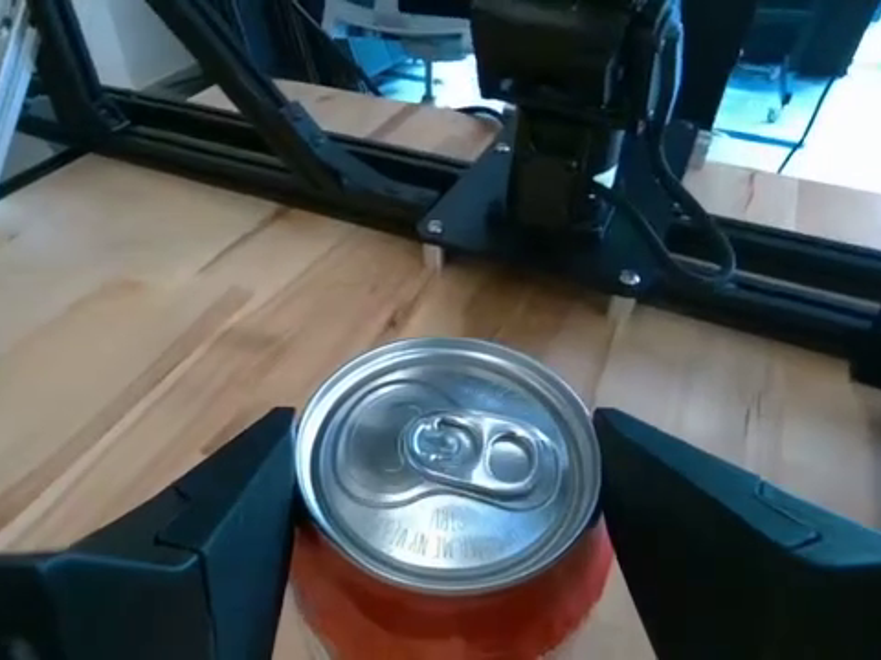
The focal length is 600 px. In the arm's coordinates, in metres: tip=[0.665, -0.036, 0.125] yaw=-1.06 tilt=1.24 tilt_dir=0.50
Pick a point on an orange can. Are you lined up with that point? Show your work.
Orange can: at (446, 486)
Where the gripper would land, going straight down: (460, 433)
Gap right in the picture: about -0.003 m
Gap up in the picture: about -0.016 m
Picture right, in the arm's axes = (cos(yaw), sin(yaw)) = (cos(-1.06), sin(-1.06)) = (0.489, -0.872)
Picture up, in the arm's axes = (-sin(yaw), cos(yaw)) = (0.872, 0.489)
Move = gap right * picture right + gap up * picture up = -0.003 * (0.489, -0.872) + (-0.016) * (0.872, 0.489) = (-0.015, -0.005) m
New position = tip + move = (0.665, -0.036) + (-0.015, -0.005) = (0.650, -0.041) m
Length of the move = sqrt((-0.015)^2 + (-0.005)^2) = 0.016 m
Lined up (within 0.02 m)? 0.016 < 0.02, so yes
